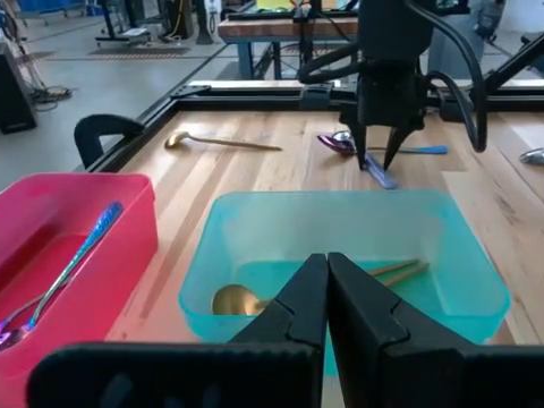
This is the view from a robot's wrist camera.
The camera depth at point (281, 168) is 473 mm.
A straight line from point (468, 202) to point (61, 159) would be 2743 mm long.
In this image, the depth of point (61, 159) is roughly 2568 mm.
